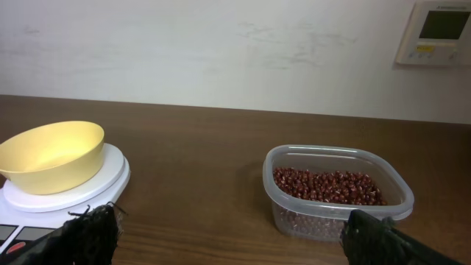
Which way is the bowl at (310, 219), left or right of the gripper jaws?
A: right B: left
A
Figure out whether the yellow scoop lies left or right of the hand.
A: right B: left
B
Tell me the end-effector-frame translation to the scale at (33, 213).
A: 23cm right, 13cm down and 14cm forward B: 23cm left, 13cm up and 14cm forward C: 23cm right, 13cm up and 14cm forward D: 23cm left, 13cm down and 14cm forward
D
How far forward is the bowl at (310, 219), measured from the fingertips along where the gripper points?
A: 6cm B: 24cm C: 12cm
C
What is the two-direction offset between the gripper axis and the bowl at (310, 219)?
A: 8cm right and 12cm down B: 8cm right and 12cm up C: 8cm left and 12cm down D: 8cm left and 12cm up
A
